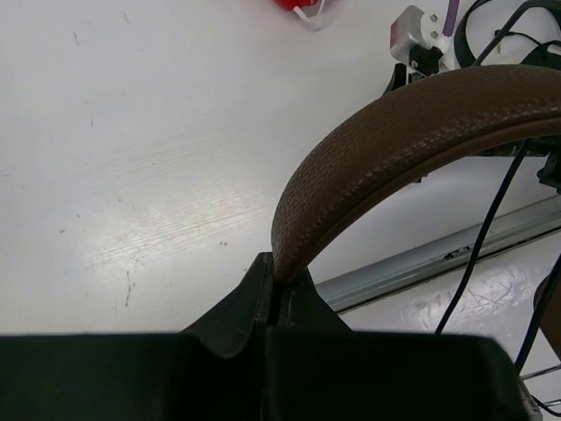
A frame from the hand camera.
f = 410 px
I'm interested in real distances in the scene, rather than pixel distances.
### Calculate the distance from point [337, 286] to point [169, 317].
203 mm.

### Point [10, 309] to point [204, 116], how far?
319 mm.

### Which is further into the scene, point [10, 309] or point [433, 49]?
Point [10, 309].

### Looking at this photo, what's the depth of point [169, 317]?
485 mm.

### Point [332, 61] is how far from the camera?
500 mm.

